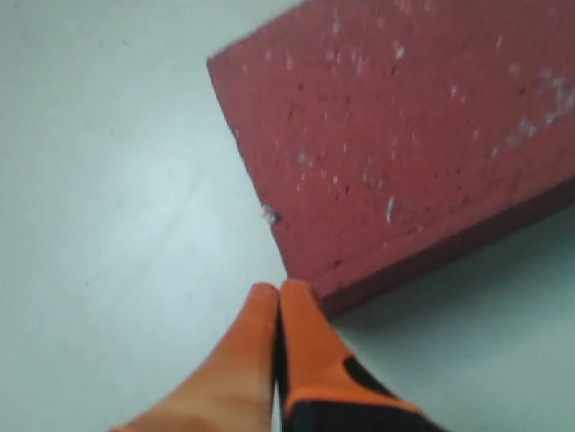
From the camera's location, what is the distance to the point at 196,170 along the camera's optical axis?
9.48 inches

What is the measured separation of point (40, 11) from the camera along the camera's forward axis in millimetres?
309

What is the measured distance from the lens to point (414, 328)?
0.195 meters

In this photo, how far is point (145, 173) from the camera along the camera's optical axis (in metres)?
0.248

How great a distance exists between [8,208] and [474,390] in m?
0.258

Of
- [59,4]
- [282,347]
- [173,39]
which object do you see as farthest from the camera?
[59,4]

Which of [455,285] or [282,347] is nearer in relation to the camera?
[282,347]

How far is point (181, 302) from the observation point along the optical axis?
0.735 ft

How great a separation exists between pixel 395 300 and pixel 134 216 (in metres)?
0.139

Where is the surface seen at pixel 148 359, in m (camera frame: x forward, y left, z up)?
(0.220, 0.065, -0.067)

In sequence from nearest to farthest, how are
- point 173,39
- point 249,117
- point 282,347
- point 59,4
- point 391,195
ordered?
point 282,347 → point 391,195 → point 249,117 → point 173,39 → point 59,4

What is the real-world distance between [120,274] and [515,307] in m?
0.183

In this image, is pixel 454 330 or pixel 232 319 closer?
pixel 454 330

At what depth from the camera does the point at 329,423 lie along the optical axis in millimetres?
63

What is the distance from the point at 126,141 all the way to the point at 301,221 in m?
0.146

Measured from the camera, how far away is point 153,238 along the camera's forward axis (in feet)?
0.778

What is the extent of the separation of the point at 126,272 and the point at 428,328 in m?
0.148

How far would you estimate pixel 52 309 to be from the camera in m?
0.239

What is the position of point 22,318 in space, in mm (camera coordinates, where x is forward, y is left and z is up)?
(242, 137, -53)

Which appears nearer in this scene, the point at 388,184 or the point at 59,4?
the point at 388,184

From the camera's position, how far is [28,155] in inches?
10.77

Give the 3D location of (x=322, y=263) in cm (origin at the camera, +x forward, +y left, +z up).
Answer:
(15.1, -1.1, -1.5)

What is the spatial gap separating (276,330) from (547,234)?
0.478 ft
